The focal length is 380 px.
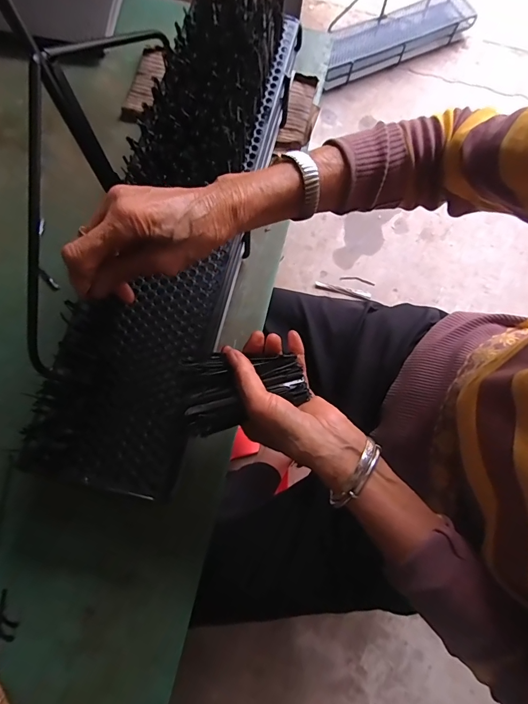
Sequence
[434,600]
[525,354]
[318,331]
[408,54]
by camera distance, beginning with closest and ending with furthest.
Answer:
1. [434,600]
2. [525,354]
3. [318,331]
4. [408,54]

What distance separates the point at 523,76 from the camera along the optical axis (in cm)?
150.8

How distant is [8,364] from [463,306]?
1190 millimetres

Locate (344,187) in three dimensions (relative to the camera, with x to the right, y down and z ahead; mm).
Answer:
(71, -145, 335)

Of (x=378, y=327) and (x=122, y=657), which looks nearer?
(x=122, y=657)

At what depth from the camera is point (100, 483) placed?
351 mm

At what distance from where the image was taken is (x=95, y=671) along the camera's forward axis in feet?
1.252

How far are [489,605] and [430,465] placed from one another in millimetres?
120

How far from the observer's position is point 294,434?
302mm

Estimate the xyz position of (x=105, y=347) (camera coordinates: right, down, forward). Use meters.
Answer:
(-0.160, -0.005, 0.379)

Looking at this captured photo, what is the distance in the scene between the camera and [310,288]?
46.12 inches

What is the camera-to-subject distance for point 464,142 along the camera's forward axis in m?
0.308

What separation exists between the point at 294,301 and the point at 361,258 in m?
0.687

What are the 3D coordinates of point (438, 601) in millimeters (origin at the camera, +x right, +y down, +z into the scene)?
(131, 188, 282)

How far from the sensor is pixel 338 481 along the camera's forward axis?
0.294m

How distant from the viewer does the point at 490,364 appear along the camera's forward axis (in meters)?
0.327

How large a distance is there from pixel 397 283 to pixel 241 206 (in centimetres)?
99.5

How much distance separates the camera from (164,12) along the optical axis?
642 millimetres

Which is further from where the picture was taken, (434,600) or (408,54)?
(408,54)

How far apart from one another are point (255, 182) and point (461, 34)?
69.21 inches

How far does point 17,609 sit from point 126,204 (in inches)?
16.98

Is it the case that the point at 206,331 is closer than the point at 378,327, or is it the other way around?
the point at 206,331

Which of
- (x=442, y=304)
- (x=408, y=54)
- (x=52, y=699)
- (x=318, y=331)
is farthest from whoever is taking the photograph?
(x=408, y=54)
